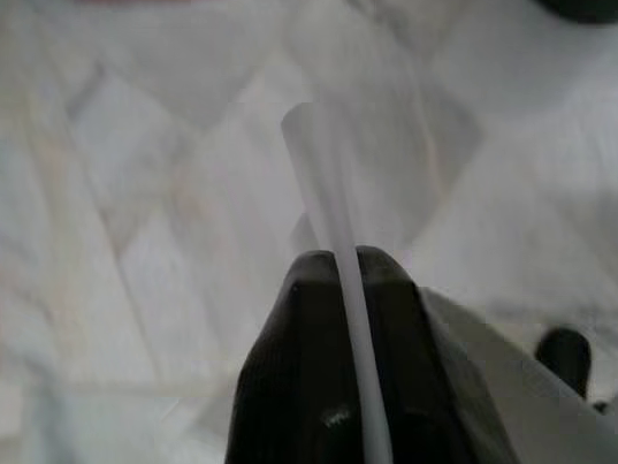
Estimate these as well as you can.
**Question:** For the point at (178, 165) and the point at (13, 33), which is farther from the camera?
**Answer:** I'd go with the point at (13, 33).

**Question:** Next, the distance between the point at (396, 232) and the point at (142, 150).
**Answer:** The distance is about 15.5 inches.

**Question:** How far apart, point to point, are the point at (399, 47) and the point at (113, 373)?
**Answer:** I get 24.8 inches.

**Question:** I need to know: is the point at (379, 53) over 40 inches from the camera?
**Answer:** No.

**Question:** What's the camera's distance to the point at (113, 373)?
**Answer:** Roughly 26.2 inches.

